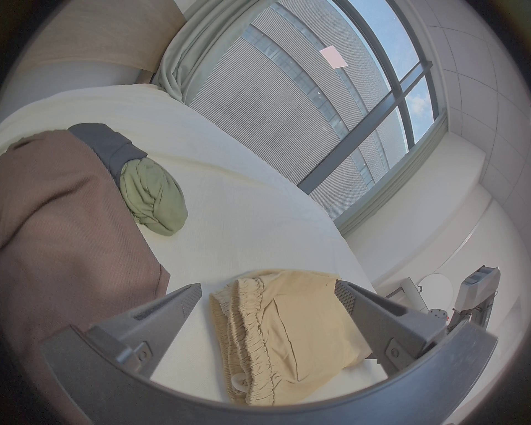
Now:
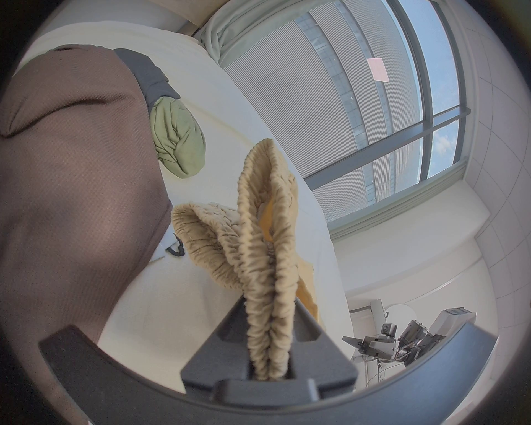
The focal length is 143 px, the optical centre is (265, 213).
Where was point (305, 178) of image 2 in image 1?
[299, 184]
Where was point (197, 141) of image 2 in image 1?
[172, 195]
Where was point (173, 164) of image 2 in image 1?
[156, 225]
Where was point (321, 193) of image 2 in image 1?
[319, 193]
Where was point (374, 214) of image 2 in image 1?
[377, 196]
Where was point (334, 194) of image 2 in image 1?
[332, 190]
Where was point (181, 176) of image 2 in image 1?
[167, 234]
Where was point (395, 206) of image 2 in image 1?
[394, 181]
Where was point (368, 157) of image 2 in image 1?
[353, 144]
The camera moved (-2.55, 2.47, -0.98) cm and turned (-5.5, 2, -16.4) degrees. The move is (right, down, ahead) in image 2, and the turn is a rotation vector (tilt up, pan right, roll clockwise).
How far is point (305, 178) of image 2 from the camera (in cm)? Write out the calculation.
In image 1: (299, 184)
Lens distortion: small
Without the rotation = (299, 184) rotated by (5.5, -2, 16.4) degrees = (303, 180)
Disparity in x = 303 - 305 = -2 px, too small to triangulate
Depth ~ 150.9 cm
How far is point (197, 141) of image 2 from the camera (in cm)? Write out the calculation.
In image 1: (172, 195)
Lens distortion: too large to triangulate
Depth ~ 18.4 cm
